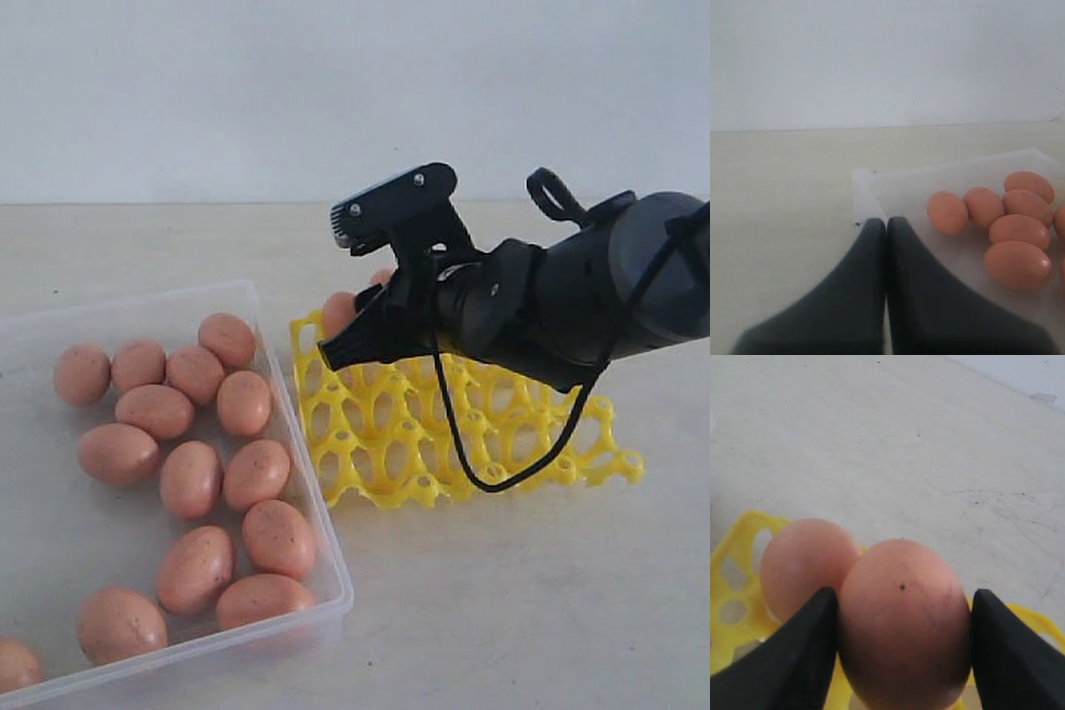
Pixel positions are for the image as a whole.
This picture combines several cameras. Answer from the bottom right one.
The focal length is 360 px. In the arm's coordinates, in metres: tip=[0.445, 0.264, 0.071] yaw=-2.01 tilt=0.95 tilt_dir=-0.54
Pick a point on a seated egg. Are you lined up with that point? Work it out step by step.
Seated egg: at (805, 565)
Spot straight below the gripper: (905, 613)
Gap right in the image ≈ -0.036 m
Gap up in the image ≈ 0.020 m
Image right, in the arm's axes = (cos(yaw), sin(yaw)) = (cos(-2.01), sin(-2.01)) = (-0.425, -0.905)
Image up, in the arm's axes = (-sin(yaw), cos(yaw)) = (0.905, -0.425)
Move = gap right × image right + gap up × image up = -0.036 × (-0.425, -0.905) + 0.020 × (0.905, -0.425) = (0.033, 0.024) m
New position = tip + move = (0.445, 0.264) + (0.033, 0.024) = (0.478, 0.288) m
Distance to move = √(0.033² + 0.024²) = 0.041 m
Lined up (within 0.02 m)? 0.041 ≥ 0.02, so no
